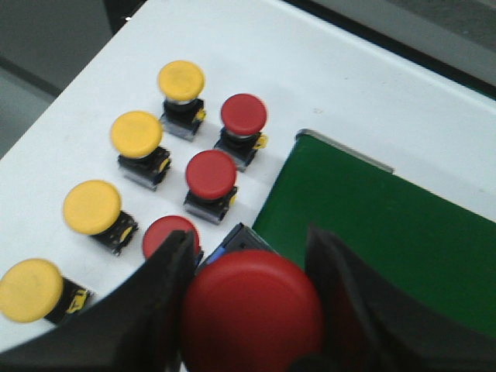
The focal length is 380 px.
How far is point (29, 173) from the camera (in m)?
0.343
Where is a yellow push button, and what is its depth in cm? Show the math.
Pixel: (181, 79)
Edges: (158, 80), (204, 80)
Size in the image = 204 − 158 = 46 px
Physical size ≈ 3.6 cm
Depth = focal length × physical size / size in the image = 380 × 3.6 / 46 = 29.7 cm
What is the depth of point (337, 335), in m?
0.092
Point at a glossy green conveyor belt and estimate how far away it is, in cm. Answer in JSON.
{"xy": [429, 246], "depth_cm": 28.0}
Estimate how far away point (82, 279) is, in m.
0.313
